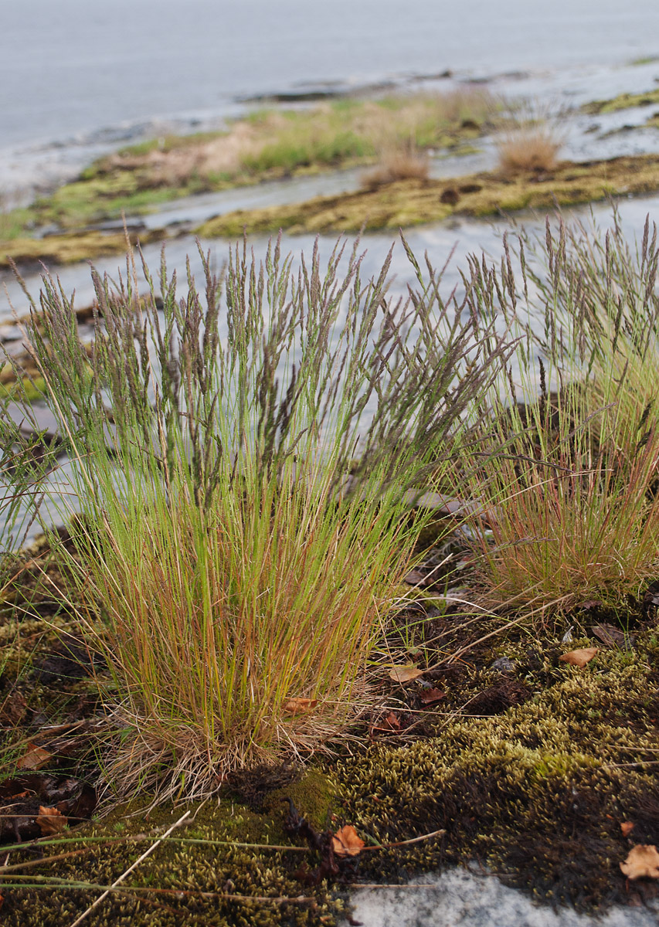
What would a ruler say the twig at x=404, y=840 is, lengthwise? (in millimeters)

61 mm or so.

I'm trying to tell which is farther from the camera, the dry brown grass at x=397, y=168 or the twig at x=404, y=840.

The dry brown grass is deeper.

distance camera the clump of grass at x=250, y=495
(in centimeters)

That's 68.9 cm.

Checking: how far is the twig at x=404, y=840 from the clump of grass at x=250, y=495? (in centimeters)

approx 27.5 cm

